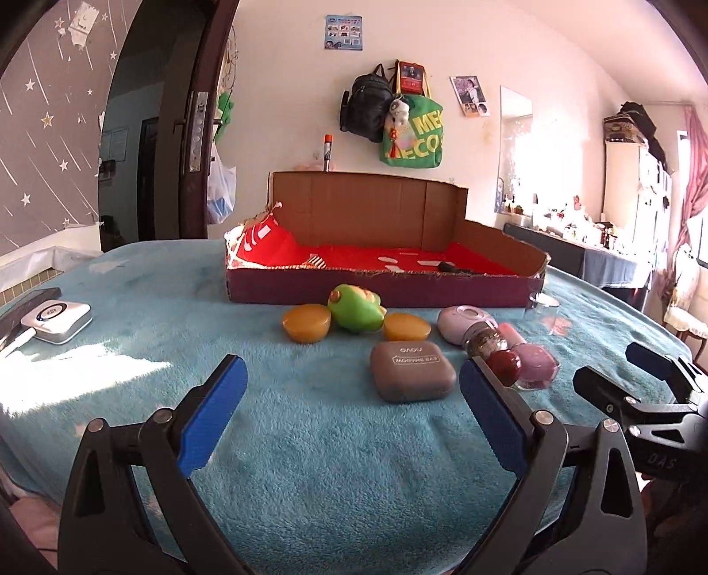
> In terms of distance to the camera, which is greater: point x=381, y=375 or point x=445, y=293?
point x=445, y=293
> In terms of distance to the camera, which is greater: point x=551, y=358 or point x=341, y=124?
point x=341, y=124
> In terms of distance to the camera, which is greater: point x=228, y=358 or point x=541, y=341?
point x=541, y=341
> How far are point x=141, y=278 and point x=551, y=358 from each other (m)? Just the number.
0.449
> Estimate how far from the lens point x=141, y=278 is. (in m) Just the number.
0.285
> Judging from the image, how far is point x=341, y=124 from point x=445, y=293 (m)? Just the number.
1.230
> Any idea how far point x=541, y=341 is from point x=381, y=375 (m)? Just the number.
0.175
